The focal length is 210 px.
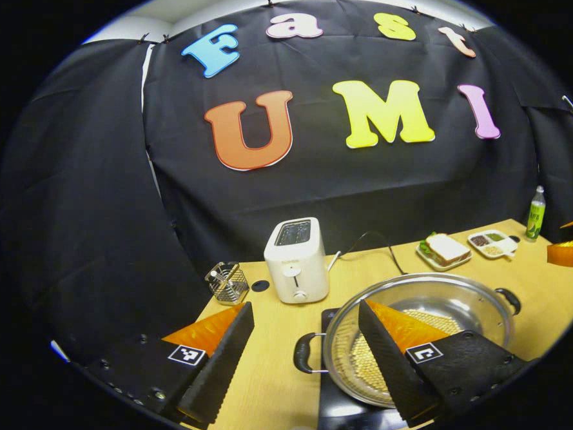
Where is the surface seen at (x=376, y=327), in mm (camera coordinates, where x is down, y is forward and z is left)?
(75, 95, -51)

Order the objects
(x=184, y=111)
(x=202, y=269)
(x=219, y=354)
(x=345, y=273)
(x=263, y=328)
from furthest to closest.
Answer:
1. (x=202, y=269)
2. (x=184, y=111)
3. (x=345, y=273)
4. (x=263, y=328)
5. (x=219, y=354)

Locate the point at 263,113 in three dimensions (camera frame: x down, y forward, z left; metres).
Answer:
(-0.368, 0.588, 0.080)

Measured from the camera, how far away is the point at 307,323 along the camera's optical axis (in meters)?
0.367

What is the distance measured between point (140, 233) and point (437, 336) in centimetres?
77.4

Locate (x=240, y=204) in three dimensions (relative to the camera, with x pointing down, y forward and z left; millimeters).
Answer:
(-42, 685, 156)

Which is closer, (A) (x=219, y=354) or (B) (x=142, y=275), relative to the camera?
(A) (x=219, y=354)

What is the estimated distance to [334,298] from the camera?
0.430 metres

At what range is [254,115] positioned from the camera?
59.2 cm

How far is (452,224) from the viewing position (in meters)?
0.619

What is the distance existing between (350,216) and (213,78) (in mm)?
760

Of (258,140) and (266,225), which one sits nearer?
(258,140)

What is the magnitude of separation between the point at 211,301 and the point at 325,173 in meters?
0.546

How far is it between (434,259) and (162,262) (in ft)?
2.880

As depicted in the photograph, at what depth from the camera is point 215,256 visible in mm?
754

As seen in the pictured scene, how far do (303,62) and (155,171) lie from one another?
699 mm

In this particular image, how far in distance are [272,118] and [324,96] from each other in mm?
186

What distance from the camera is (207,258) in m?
0.756

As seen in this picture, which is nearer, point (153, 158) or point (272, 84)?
point (272, 84)

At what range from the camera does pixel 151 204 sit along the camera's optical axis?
2.059ft

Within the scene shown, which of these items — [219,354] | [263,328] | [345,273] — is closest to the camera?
[219,354]

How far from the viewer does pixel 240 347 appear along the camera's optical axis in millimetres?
102

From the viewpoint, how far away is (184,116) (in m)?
0.607
